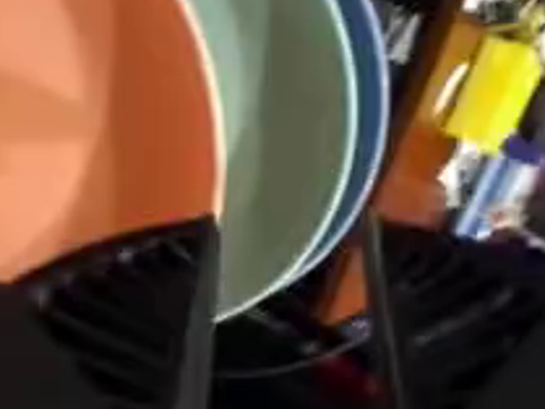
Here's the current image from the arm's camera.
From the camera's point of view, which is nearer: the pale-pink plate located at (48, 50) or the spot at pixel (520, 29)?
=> pale-pink plate located at (48, 50)
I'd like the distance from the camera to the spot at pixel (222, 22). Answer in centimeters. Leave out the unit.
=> 33.1
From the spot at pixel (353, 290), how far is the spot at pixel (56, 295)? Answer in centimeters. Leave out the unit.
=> 141.4
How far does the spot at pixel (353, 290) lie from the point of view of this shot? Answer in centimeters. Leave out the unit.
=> 155.5
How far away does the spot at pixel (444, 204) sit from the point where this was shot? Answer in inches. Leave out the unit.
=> 77.5
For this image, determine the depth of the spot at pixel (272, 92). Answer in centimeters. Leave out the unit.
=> 33.5
